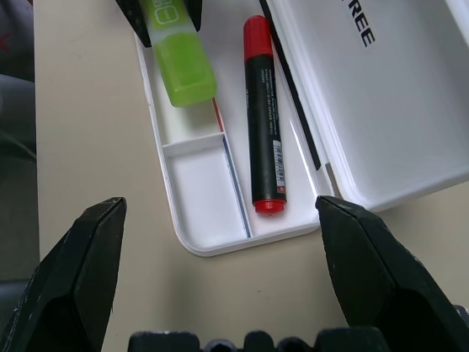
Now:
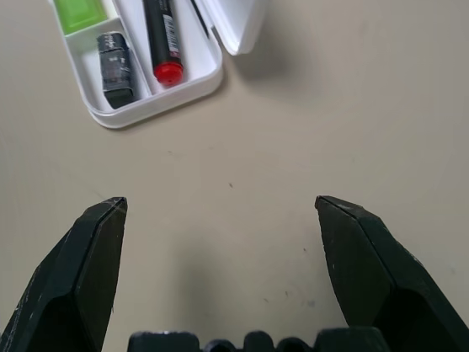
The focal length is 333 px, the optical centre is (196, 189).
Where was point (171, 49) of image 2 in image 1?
[278, 183]
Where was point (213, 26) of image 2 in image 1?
[328, 163]
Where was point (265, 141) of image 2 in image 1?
hidden
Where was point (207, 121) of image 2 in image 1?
[303, 265]
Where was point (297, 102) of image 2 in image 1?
hidden
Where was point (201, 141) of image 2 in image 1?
[295, 288]
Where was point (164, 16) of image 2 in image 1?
[274, 142]
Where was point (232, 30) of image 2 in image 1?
[354, 184]
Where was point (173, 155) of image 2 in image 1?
[262, 299]
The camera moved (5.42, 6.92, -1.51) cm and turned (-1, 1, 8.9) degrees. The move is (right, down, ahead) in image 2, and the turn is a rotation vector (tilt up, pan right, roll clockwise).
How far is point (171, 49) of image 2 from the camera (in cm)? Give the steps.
In image 1: (278, 183)
Lens distortion: small
Corrected for the turn = (278, 183) rotated by (1, -1, -8.9) degrees = (270, 165)
Disparity in y = 165 − 49 = 116 px
Pixels from centre = 165 − 189 = -24 px
Depth = (focal length × move down − pixels from centre × move ahead) ÷ disparity = (333 × 6.92 − (-24) × (-1.51)) ÷ 116 = (2304.36 − 36.24) ÷ 116 = 2268.12 ÷ 116 = 19.6 cm
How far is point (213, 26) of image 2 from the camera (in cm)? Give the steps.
In image 1: (328, 163)
Lens distortion: small
Corrected for the turn = (328, 163) rotated by (1, -1, -8.9) degrees = (316, 138)
Disparity in y = 138 − 26 = 112 px
Pixels from centre = 138 − 189 = -51 px
Depth = (focal length × move down − pixels from centre × move ahead) ÷ disparity = (333 × 6.92 − (-51) × (-1.51)) ÷ 112 = (2304.36 − 77.01) ÷ 112 = 2227.35 ÷ 112 = 19.9 cm
